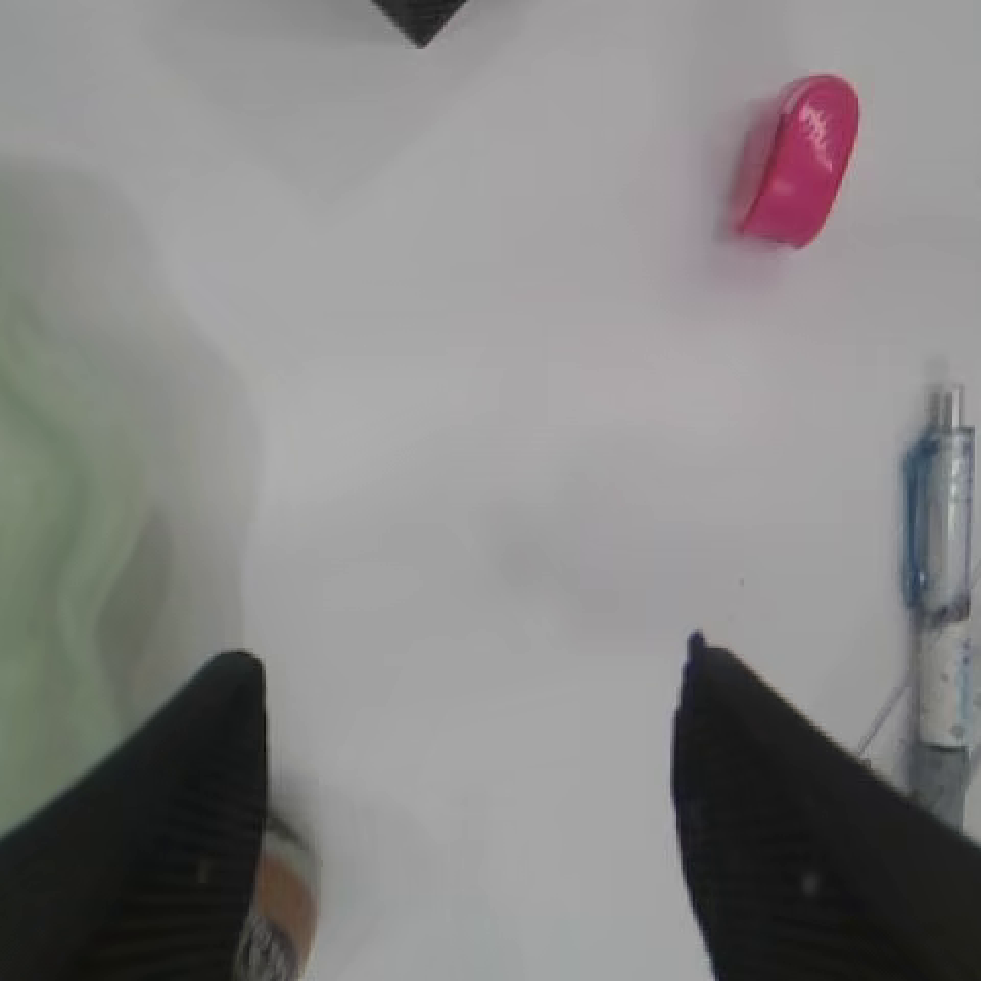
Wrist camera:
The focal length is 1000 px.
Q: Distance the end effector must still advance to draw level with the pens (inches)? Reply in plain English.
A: Along the gripper's pointing direction, the pens lie ahead of the fingertips by 5.5 inches.
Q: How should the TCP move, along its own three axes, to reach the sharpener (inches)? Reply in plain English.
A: Measured from the fingertips in the gripper frame, the sharpener lies 3.1 inches to the right, 2.1 inches up and 5.8 inches forward.
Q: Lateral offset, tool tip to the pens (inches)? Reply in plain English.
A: Compared with the fingertips, the pens sit off to the side by 4.9 inches to the right.
